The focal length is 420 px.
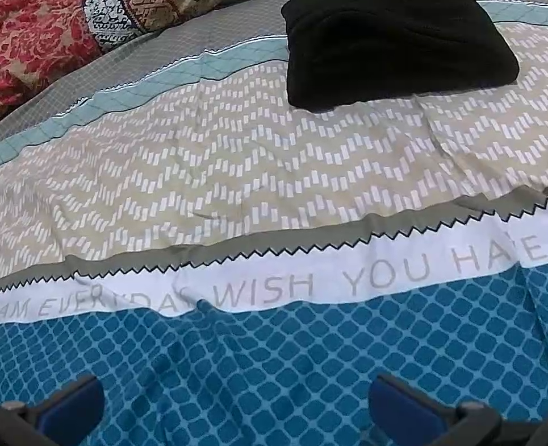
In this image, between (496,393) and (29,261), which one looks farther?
(29,261)

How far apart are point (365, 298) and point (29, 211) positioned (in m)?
0.348

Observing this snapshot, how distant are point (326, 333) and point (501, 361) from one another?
0.092m

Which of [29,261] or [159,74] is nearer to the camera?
[29,261]

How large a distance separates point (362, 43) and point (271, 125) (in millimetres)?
106

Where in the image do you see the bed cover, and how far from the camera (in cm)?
[231, 185], 32.1 cm

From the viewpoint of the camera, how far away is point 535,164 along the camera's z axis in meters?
0.251

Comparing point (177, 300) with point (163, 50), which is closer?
point (177, 300)

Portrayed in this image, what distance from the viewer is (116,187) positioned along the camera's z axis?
14.07 inches

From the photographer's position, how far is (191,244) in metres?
0.287

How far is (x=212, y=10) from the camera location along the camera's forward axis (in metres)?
0.647

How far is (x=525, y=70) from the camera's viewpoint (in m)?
0.327

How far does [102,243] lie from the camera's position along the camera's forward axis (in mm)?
311

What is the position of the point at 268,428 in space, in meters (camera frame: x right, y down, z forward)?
(-0.002, 0.093, 0.178)

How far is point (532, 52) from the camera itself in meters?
0.338

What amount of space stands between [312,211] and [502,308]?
13.6 cm

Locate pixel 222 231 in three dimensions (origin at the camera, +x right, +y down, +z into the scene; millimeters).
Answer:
(-35, 6, 290)

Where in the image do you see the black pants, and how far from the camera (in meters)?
(395, 37), 0.316 meters

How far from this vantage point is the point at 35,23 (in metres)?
0.690
